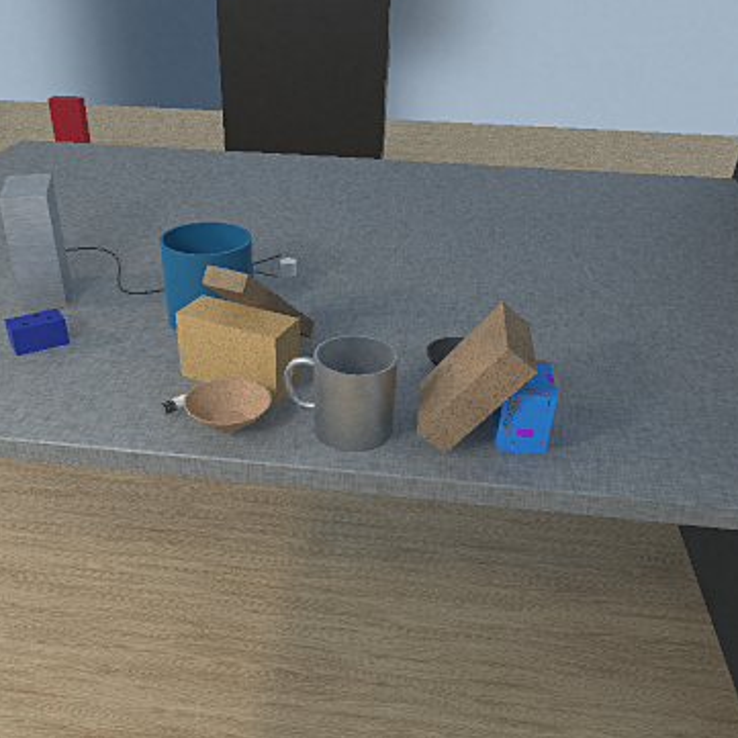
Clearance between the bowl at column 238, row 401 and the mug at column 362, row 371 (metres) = 0.02
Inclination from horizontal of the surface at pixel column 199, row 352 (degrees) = 90
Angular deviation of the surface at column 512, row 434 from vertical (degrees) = 0
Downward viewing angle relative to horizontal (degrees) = 30
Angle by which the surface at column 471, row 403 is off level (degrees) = 90
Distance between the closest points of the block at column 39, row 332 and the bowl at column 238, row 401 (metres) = 0.25
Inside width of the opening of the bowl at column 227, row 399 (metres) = 0.09
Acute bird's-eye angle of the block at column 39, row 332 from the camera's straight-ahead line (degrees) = 55
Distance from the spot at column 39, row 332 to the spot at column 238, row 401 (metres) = 0.30
